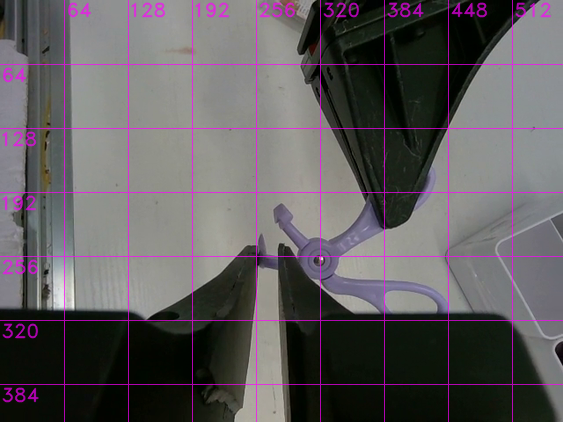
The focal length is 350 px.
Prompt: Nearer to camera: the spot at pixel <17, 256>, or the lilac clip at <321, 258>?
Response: the lilac clip at <321, 258>

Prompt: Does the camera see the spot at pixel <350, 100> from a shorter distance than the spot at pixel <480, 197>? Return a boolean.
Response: true

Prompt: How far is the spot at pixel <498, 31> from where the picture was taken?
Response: ~13.5 cm

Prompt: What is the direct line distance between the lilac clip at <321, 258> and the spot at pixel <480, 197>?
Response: ~31.6 cm

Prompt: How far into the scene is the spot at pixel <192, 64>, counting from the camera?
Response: ~35.1 cm

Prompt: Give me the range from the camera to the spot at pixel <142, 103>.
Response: ~33.1 cm

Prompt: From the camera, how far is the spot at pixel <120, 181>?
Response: ~31.1 cm

